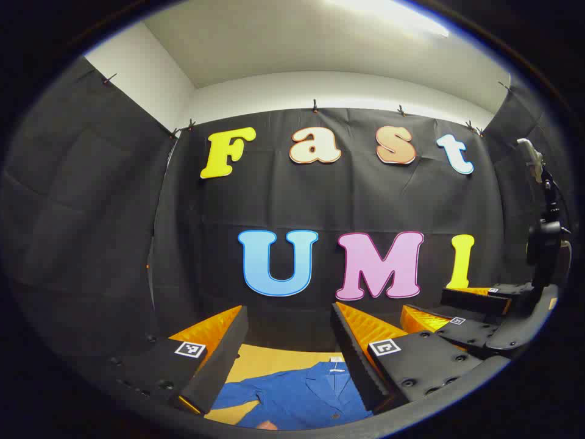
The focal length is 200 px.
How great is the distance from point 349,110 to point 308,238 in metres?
0.845

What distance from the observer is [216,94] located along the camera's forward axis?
1243mm

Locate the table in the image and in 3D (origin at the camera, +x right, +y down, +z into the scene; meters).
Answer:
[262,360], at (-0.119, 0.665, 0.608)

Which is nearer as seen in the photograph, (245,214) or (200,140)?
(245,214)

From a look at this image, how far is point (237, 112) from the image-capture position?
1.134 metres

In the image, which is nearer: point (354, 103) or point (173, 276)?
point (173, 276)

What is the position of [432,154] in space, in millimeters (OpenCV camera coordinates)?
(735, -389, 778)

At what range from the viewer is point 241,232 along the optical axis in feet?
2.707

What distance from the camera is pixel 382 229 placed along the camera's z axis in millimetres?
756

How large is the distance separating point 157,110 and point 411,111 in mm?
1779

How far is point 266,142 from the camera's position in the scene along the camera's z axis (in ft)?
3.004

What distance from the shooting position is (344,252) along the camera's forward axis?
76.9 cm

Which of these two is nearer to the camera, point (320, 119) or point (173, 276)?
point (173, 276)

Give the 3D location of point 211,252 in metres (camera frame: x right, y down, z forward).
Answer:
(-0.369, 0.171, 0.821)

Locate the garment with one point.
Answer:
(298, 396)

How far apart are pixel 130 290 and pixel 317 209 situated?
1.000m

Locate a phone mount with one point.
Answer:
(545,242)

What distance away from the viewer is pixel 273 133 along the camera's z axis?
0.929 m

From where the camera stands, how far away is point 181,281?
0.816 meters

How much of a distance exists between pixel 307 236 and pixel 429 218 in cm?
56.7
